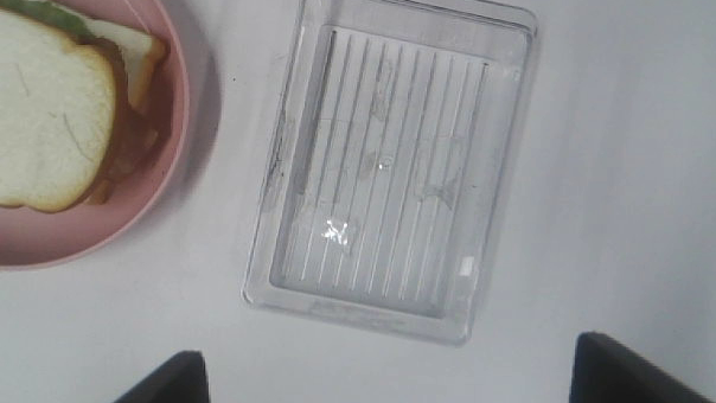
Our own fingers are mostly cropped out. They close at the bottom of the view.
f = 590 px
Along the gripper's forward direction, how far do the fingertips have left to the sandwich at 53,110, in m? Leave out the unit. 0.225
